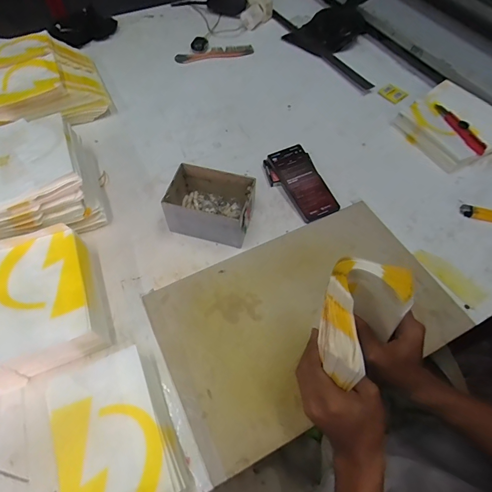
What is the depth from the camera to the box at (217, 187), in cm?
60.4
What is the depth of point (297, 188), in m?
0.656
